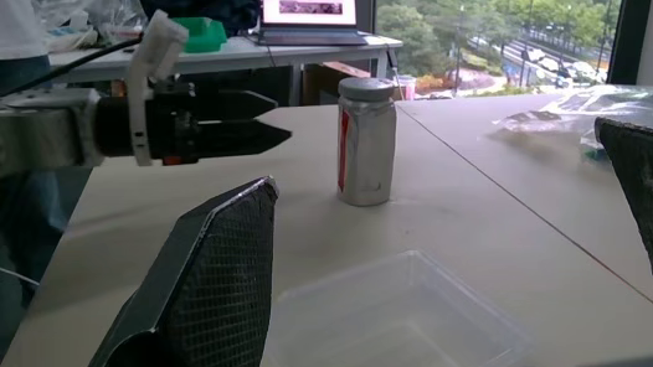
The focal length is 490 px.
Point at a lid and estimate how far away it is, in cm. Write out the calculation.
Pixel: (356, 89)
Endpoints: (339, 89), (392, 89)
Span in pixels = 392 − 339 = 53 px
True span ≈ 4.7 cm
Depth = focal length × true span ÷ span in pixels = 490 × 4.7 ÷ 53 = 43.5 cm
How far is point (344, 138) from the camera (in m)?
0.441
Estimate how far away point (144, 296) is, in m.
0.065
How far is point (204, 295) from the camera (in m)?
0.070
